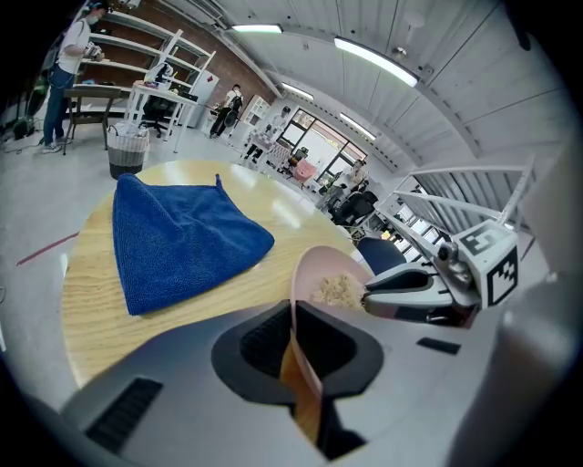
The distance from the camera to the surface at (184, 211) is 12.8 cm.
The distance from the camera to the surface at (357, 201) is 222.7 cm.
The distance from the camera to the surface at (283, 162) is 310.8 cm.
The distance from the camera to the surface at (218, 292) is 10.9 cm.
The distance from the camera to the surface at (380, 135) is 312.5 cm.
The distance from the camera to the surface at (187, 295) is 8.7 cm.
